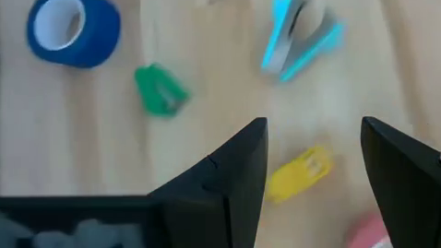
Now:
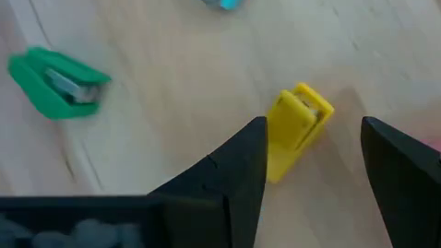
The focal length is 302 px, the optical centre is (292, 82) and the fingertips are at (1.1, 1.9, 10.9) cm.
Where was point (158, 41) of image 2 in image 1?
[230, 86]
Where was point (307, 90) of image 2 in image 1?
[318, 150]
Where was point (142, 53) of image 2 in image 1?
[217, 89]
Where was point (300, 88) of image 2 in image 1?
[313, 149]
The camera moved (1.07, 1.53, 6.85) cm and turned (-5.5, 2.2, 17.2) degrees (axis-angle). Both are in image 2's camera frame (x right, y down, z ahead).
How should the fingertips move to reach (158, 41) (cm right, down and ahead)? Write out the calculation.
Match in image 1: (230, 86)
Lens distortion: small
Without the rotation = (230, 86) rotated by (5.5, -2.2, -17.2) degrees = (218, 77)
Shift in x = 218 - 158 = 60 px
Pixels from centre = 218 - 292 = -74 px
Depth = (focal length × move right - pixels from centre × move ahead) / shift = (302 × 1.07 - (-74) × 6.85) / 60 = (323.14 - (-506.9)) / 60 = 830.04 / 60 = 13.8 cm
Right of the camera = (x - centre x) × depth / focal length = (158 - 292) × 13.8 / 302 = -6.1 cm
Down from the camera = (y - centre y) × depth / focal length = (41 - 82) × 13.8 / 302 = -1.9 cm
From the fingertips = (right, down, depth) - fingertips = (-6.1, -1.9, 13.8) - (1.1, 1.9, 10.9) = (-7.2, -3.8, 2.9) cm
Between the fingers? no
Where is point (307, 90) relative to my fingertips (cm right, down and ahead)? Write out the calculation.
Match in image 1: (318, 150)
Lens distortion: small
Without the rotation = (318, 150) rotated by (5.5, -2.2, -17.2) degrees = (321, 112)
Shift in y = 112 - 90 = 22 px
Pixels from centre = 112 - 82 = 30 px
Depth = (focal length × move down - pixels from centre × move ahead) / shift = (302 × 1.53 - 30 × 6.85) / 22 = (462.06 - 205.5) / 22 = 256.56 / 22 = 11.7 cm
Right of the camera = (x - centre x) × depth / focal length = (307 - 292) × 11.7 / 302 = 0.6 cm
Down from the camera = (y - centre y) × depth / focal length = (90 - 82) × 11.7 / 302 = 0.3 cm
From the fingertips = (right, down, depth) - fingertips = (0.6, 0.3, 11.7) - (1.1, 1.9, 10.9) = (-0.5, -1.6, 0.8) cm
Between the fingers? maybe
